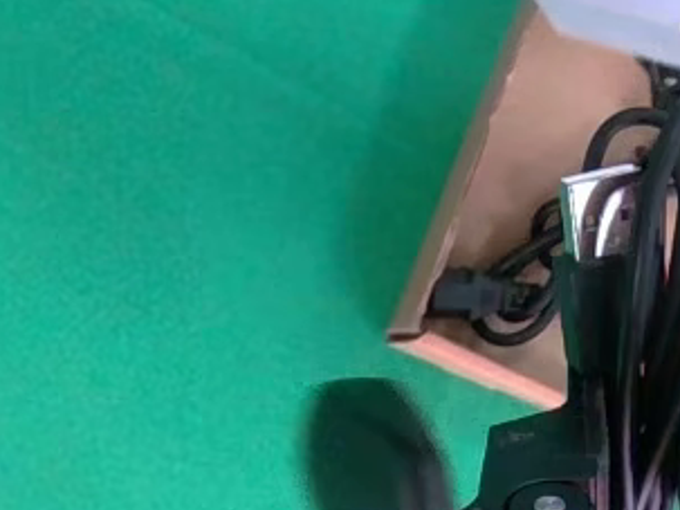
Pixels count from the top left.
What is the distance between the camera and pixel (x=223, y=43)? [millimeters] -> 454
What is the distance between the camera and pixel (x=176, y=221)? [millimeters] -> 445
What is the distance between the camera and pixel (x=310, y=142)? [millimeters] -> 460
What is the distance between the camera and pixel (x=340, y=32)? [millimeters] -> 466
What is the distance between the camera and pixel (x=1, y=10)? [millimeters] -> 436
